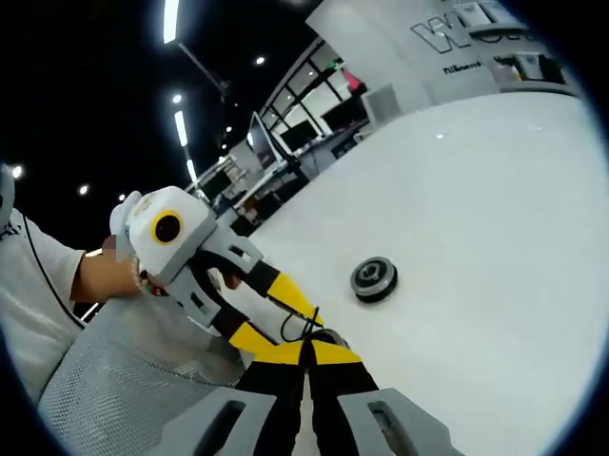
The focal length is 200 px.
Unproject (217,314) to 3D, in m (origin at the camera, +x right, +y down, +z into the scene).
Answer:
(-0.068, 0.055, 0.134)

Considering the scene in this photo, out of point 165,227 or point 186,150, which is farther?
point 186,150

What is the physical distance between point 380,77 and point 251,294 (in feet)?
8.235

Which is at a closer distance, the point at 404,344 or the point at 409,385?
the point at 409,385

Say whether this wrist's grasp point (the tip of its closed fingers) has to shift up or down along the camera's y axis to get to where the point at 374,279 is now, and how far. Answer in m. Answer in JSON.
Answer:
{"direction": "up", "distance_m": 0.030}

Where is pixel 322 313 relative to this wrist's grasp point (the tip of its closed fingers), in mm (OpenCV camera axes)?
(11, 11, 69)

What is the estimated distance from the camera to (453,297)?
0.386ft

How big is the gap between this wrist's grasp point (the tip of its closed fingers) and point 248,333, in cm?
4.5

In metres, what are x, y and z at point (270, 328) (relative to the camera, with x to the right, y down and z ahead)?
(-0.043, 0.103, 0.223)

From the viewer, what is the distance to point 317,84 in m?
2.832

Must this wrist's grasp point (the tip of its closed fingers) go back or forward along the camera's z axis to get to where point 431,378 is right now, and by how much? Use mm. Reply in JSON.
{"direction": "back", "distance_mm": 40}

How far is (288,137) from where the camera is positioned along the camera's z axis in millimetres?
2479

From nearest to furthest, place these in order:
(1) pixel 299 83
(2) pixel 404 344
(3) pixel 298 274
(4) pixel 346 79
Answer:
(2) pixel 404 344 → (3) pixel 298 274 → (4) pixel 346 79 → (1) pixel 299 83

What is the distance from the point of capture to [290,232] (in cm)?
43.5

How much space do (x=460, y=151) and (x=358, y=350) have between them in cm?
35.9

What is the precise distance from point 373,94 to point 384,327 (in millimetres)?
1737

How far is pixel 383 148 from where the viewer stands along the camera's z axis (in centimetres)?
53.4

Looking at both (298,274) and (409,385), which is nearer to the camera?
(409,385)

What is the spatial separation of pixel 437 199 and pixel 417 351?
0.188 metres

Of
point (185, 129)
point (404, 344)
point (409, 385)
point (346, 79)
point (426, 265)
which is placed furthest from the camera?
point (185, 129)

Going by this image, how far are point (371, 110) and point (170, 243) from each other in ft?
5.607

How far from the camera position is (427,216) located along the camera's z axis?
204 millimetres

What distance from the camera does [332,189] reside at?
19.55 inches

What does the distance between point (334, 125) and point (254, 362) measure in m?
3.639

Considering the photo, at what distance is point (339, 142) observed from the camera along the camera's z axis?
6.492 ft

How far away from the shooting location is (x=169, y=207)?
4.96 inches

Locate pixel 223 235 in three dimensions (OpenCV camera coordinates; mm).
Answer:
(-76, -6, 171)
